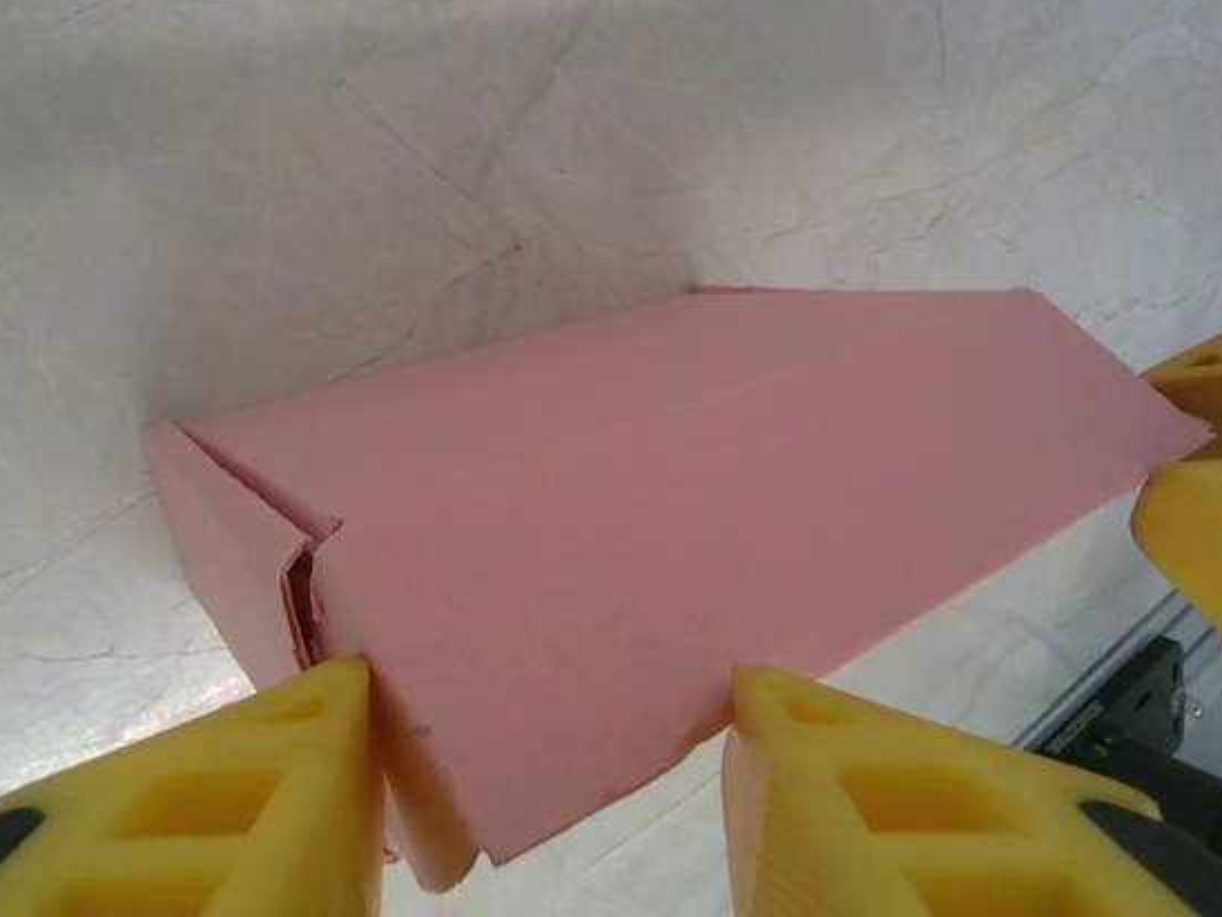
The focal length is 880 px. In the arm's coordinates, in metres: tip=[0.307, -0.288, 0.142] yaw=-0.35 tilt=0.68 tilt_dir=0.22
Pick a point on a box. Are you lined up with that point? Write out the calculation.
Box: pixel (672, 516)
Where the gripper would land if lowered straight down: (554, 715)
Offset right in the picture ≈ 0.023 m
Offset up in the picture ≈ 0.017 m
Picture right, in the arm's axes = (cos(yaw), sin(yaw)) = (cos(-0.35), sin(-0.35)) = (0.939, -0.343)
Picture up, in the arm's axes = (-sin(yaw), cos(yaw)) = (0.343, 0.939)
Move = offset right · picture right + offset up · picture up = 0.023 · (0.939, -0.343) + 0.017 · (0.343, 0.939) = (0.027, 0.008) m
Goal = tip + move = (0.307, -0.288) + (0.027, 0.008) = (0.334, -0.280) m
Length of the move = √(0.027² + 0.008²) = 0.028 m
Lined up (within 0.02 m)? 0.028 ≥ 0.02, so no
